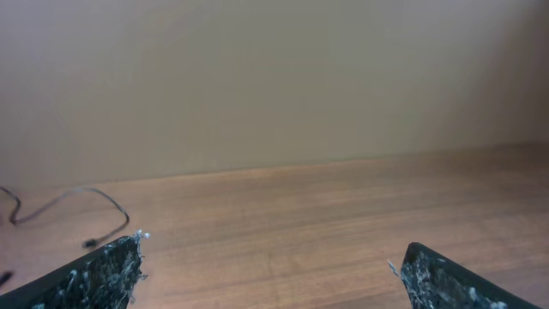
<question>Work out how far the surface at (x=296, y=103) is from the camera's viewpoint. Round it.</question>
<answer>64cm</answer>
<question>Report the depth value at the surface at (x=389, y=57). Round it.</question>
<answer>64cm</answer>
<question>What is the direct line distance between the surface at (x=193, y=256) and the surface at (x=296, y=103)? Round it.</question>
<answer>39cm</answer>
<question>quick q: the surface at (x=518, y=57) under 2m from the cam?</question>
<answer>yes</answer>
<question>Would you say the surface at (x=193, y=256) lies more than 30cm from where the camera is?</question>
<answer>yes</answer>
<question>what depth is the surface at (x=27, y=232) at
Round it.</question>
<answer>46cm</answer>
